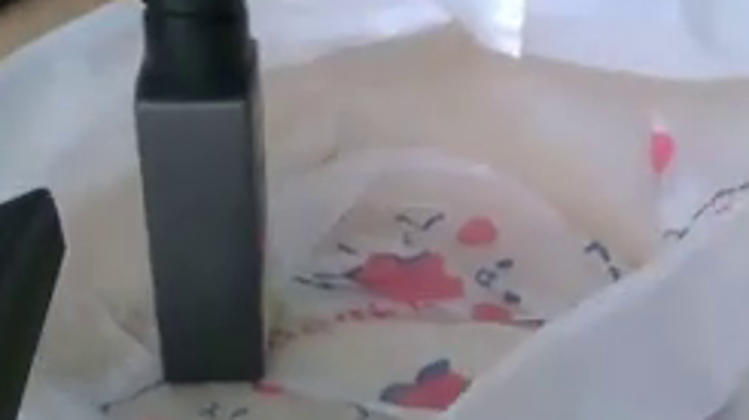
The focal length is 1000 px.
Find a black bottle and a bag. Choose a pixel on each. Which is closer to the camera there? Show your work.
Black bottle: at (199, 141), depth ~ 28.8 cm
Bag: at (558, 92), depth ~ 36.1 cm
Depths: 28.8 < 36.1
Closer to the camera: black bottle
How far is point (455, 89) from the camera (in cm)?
37.9
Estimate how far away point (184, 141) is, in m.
0.288
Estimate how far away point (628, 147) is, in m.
0.350
